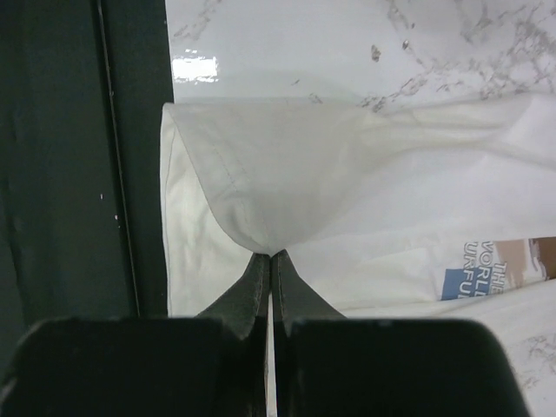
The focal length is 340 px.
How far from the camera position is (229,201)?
221 millimetres

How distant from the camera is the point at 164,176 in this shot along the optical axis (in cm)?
21.5

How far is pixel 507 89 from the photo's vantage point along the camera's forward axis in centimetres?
27.0

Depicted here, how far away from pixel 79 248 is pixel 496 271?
1.068ft

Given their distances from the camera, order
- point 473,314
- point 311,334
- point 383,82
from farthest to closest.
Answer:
point 473,314
point 383,82
point 311,334

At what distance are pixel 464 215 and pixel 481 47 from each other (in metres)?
0.131

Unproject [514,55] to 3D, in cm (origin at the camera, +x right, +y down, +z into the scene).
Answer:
(18.9, -12.2, 26.6)

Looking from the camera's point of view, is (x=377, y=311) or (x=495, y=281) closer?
(x=377, y=311)

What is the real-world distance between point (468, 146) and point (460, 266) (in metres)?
0.099

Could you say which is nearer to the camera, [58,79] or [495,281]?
[58,79]

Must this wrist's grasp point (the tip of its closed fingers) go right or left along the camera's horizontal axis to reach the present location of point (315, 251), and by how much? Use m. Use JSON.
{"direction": "right", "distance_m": 0.031}

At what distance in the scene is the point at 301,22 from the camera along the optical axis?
0.726 feet

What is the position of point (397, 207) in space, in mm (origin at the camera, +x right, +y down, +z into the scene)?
(92, -2, 257)

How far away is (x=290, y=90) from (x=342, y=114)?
0.041 metres

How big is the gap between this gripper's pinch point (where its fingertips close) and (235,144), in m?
0.099

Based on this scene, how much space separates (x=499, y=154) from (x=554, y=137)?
0.182ft

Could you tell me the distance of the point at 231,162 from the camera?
0.222m

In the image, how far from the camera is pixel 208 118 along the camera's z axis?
0.216 m

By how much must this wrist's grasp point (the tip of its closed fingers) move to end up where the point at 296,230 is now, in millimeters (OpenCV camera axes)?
(16, -6, 92)

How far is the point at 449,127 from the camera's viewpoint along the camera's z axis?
259 millimetres

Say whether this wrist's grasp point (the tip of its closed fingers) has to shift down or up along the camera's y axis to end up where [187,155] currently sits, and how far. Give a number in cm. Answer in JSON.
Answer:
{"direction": "up", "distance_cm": 5.5}

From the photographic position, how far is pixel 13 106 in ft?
0.610

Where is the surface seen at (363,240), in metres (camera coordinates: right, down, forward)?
(0.066, 0.023, 0.256)

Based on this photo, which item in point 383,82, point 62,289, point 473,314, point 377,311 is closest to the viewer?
point 62,289

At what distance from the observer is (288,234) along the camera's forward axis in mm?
239

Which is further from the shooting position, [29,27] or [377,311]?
[377,311]

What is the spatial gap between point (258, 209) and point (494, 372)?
20.0 centimetres
